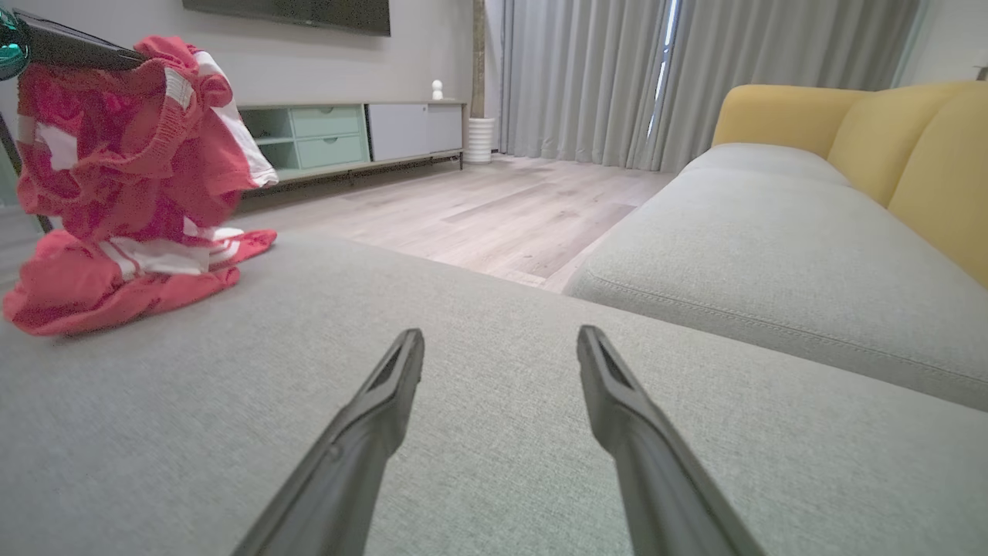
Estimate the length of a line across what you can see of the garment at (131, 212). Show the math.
Real span ≈ 18.5 cm
Opposite edges: (99, 71), (155, 312)
Apparent span = sqrt((155 - 99)^2 + (312 - 71)^2) = 247 px
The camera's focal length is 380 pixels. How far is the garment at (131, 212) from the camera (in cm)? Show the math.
Distance = focal length * real span / apparent span = 380 * 18.5 / 247 = 28.5 cm
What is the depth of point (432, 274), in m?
0.41
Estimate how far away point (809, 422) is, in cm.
22.1
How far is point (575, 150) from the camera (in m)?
3.50
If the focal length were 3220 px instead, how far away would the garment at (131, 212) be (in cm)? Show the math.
Distance = focal length * real span / apparent span = 3220 * 18.5 / 247 = 241.2 cm
